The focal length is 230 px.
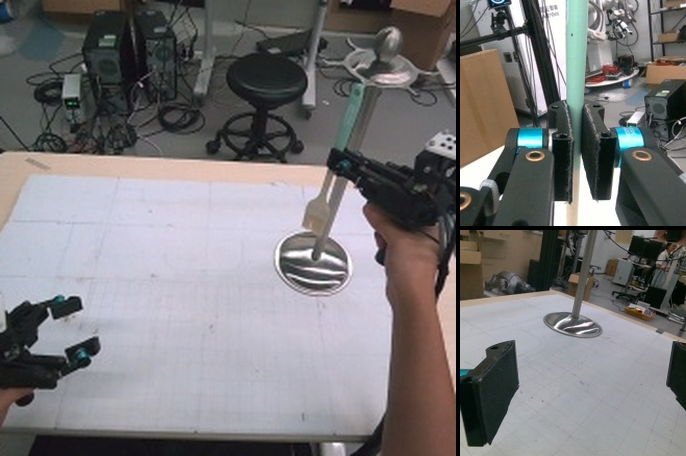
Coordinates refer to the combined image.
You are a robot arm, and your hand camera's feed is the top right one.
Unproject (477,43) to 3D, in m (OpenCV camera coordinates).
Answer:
(-0.559, -0.408, 1.265)

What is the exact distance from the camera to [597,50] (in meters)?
3.26

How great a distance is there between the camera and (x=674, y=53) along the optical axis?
9.975 ft

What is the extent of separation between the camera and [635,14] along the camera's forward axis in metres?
3.30

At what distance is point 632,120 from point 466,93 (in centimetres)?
143.7

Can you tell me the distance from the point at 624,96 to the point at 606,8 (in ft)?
4.11

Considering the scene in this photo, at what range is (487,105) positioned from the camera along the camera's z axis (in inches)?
78.52

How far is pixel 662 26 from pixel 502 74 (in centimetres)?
226.8

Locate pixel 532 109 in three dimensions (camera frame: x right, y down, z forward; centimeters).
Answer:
(-27.9, -2.1, 152.3)

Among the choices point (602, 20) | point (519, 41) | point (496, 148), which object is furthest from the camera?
point (602, 20)

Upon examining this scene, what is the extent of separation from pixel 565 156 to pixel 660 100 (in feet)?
5.65

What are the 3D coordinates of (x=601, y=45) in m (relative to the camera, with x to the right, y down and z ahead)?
(0.393, -0.967, 3.277)

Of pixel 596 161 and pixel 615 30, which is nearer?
pixel 596 161

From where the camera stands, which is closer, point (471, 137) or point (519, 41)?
point (519, 41)

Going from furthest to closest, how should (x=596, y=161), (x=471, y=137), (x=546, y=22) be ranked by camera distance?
(x=471, y=137), (x=546, y=22), (x=596, y=161)

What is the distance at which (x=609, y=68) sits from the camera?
317.0 centimetres

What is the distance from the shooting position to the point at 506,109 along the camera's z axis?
7.017 ft

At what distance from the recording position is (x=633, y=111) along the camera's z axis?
2.45 metres

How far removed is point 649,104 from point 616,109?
783mm

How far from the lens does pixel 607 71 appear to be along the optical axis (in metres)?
3.18

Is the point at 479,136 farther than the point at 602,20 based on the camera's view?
No

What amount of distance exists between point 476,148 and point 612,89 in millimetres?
1969

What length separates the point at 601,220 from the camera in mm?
429
